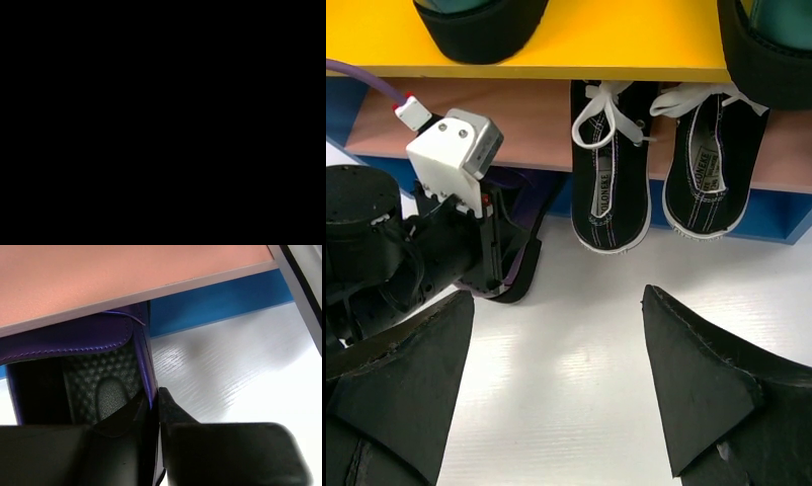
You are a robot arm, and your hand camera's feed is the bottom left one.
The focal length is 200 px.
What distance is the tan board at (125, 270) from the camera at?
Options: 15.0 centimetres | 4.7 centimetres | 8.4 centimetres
8.4 centimetres
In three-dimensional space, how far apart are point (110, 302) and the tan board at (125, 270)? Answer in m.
0.015 metres
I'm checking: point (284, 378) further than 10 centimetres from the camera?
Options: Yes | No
Yes
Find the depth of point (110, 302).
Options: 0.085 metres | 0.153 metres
0.085 metres
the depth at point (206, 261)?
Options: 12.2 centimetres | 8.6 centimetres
8.6 centimetres
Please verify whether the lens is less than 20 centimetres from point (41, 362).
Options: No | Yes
Yes
